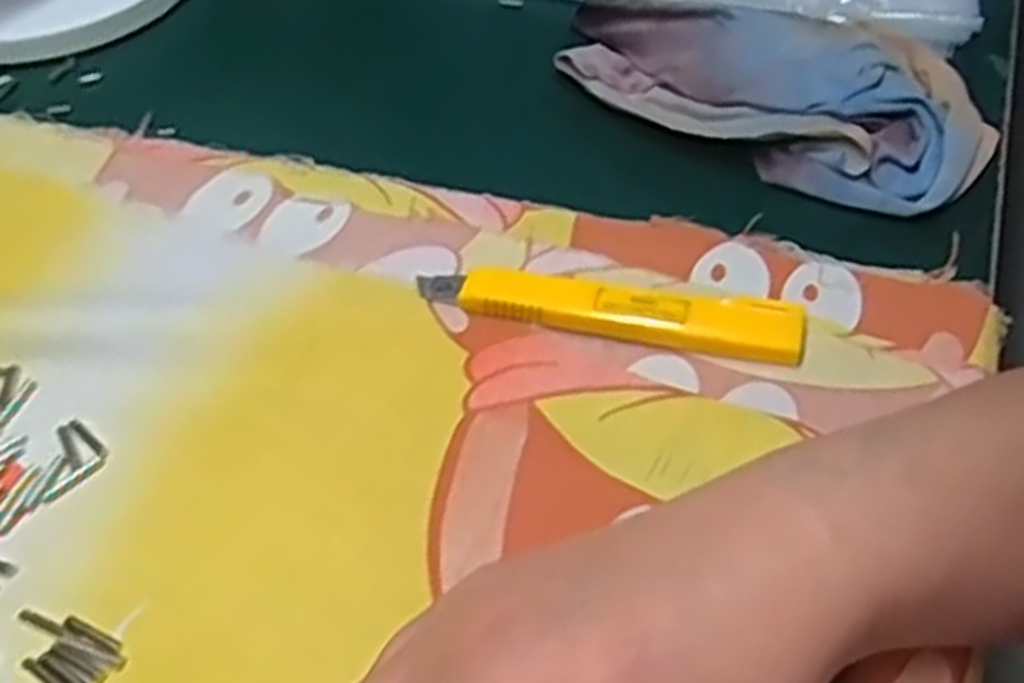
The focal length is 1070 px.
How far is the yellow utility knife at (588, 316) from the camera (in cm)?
35.3
